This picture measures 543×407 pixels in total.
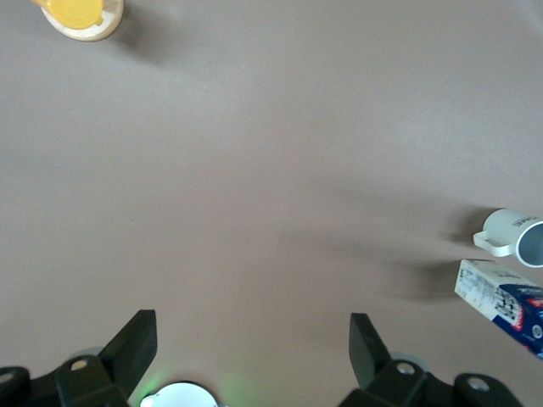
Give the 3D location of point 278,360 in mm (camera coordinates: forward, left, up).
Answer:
(699, -10, -328)

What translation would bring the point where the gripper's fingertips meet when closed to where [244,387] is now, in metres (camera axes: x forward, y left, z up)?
(0.549, 0.054, -0.331)

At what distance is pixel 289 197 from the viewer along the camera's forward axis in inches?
24.19

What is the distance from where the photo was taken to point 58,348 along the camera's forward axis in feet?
2.243

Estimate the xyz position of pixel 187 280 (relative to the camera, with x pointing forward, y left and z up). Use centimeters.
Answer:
(65.2, 17.3, -14.5)

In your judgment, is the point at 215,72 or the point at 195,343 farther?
the point at 195,343

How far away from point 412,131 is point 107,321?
70.5 centimetres

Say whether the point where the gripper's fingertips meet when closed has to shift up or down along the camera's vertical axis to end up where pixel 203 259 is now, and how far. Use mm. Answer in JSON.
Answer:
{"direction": "down", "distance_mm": 41}

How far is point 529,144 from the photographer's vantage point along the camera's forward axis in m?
0.597

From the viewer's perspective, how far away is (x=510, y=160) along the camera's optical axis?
60.3 cm

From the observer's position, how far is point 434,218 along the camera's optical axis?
628 mm

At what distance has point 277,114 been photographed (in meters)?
0.579

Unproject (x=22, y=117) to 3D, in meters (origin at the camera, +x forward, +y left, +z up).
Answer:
(0.573, 0.443, 0.158)

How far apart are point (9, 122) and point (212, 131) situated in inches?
14.06

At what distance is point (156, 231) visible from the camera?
62.7 centimetres

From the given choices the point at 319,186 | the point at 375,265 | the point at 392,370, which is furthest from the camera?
the point at 375,265

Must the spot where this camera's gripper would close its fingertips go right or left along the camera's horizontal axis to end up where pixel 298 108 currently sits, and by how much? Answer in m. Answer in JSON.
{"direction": "right", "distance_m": 0.053}

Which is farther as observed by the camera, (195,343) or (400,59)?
(195,343)

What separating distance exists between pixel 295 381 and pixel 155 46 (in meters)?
0.716

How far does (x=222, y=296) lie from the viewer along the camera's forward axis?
661mm

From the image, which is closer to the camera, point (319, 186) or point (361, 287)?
point (319, 186)

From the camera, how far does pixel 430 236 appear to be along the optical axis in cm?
63.7

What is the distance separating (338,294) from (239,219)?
25.1 centimetres

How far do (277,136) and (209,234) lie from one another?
8.86 inches

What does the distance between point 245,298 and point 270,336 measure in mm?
101

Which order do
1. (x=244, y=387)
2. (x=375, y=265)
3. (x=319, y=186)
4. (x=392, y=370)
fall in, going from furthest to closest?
(x=244, y=387)
(x=375, y=265)
(x=319, y=186)
(x=392, y=370)

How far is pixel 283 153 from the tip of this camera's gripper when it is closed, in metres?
0.460
